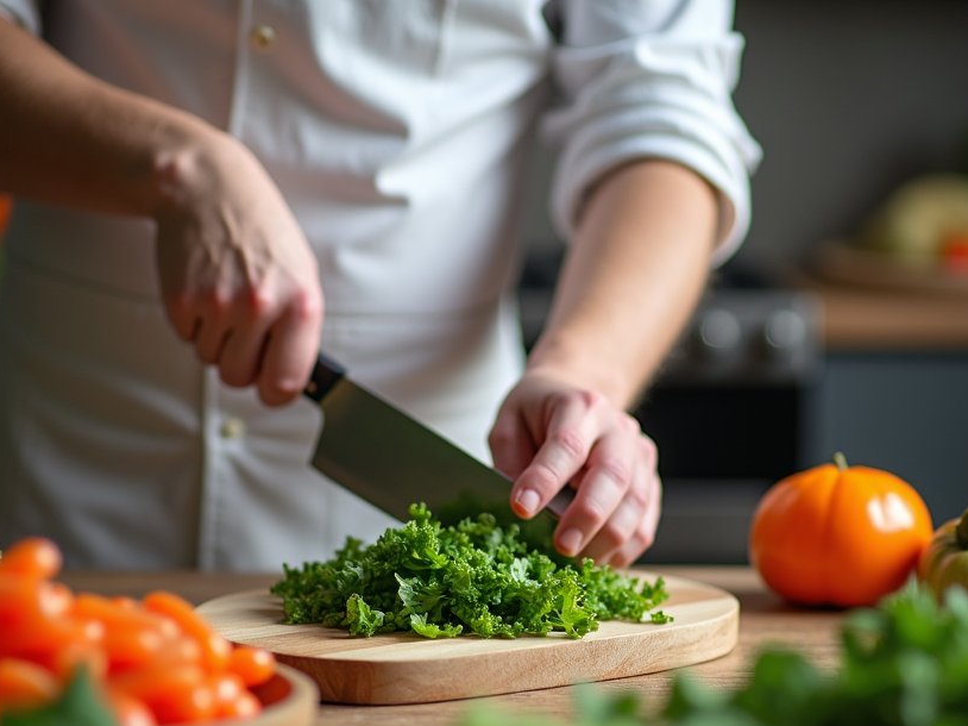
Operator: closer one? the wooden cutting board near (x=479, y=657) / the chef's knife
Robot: wooden cutting board
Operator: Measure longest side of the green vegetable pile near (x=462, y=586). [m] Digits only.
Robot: 0.225
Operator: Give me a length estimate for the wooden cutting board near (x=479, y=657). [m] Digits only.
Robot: 0.287
